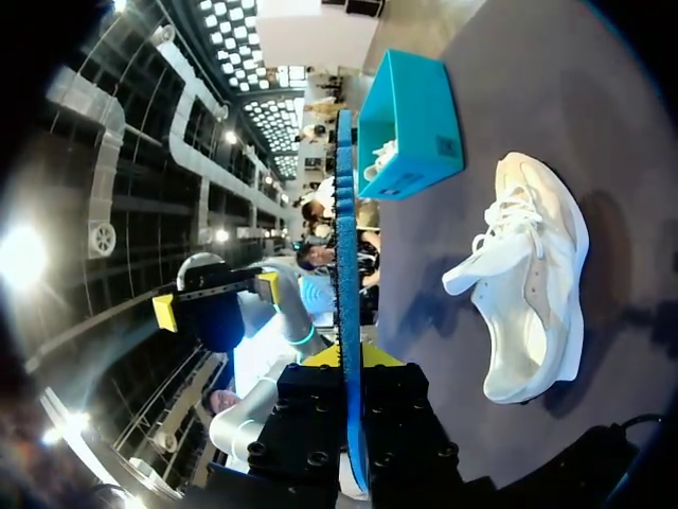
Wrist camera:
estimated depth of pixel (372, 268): 165cm
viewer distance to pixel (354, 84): 468cm
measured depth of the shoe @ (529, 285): 14cm
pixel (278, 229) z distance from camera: 747cm
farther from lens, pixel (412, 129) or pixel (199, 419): pixel (199, 419)
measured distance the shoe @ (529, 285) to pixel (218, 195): 789cm
